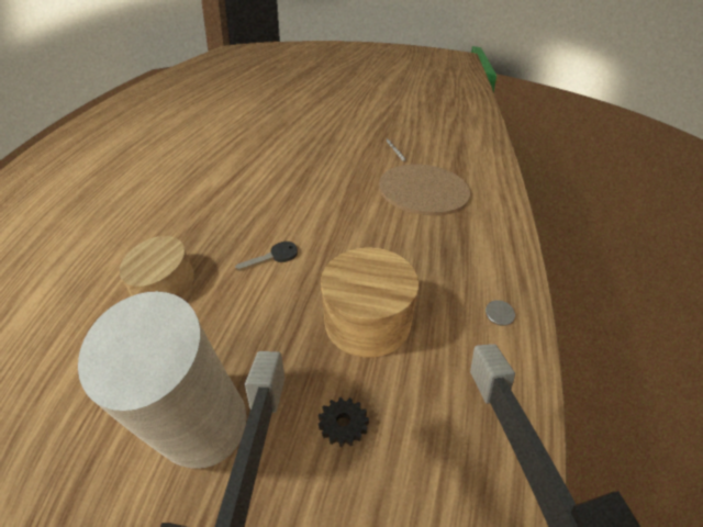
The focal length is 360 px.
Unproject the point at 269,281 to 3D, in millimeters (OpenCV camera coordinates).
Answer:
(-60, 13, 260)

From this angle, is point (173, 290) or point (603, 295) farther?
point (603, 295)

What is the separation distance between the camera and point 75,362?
199 mm

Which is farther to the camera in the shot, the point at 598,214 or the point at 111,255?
the point at 598,214

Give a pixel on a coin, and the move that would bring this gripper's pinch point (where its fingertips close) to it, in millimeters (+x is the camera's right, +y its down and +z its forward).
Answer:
(500, 313), offset (93, -2, 108)

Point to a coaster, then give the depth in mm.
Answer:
(424, 189), 344 mm

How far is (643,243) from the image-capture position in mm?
1436

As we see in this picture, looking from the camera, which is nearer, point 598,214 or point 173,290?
point 173,290

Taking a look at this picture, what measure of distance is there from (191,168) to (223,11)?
98.80 inches

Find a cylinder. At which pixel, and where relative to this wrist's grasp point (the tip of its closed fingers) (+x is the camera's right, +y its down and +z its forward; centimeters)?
[368, 301], offset (-0.1, -1.6, 6.9)

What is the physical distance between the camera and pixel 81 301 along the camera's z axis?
0.793ft

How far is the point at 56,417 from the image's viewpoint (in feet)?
0.548

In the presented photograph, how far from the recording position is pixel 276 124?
0.484m

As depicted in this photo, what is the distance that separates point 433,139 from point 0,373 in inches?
20.98

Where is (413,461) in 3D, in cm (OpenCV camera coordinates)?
(3.2, 10.3, 16.6)

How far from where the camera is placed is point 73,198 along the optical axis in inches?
14.37

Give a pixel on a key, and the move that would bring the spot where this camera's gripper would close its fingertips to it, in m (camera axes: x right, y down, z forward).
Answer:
(276, 254), offset (-0.069, -0.044, 0.150)

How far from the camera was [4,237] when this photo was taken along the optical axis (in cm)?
31.1

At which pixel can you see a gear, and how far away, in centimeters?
(338, 413), 18.0 centimeters

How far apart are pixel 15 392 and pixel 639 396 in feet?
4.712

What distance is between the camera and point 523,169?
6.264 ft

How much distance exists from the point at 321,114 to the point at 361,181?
0.211 metres
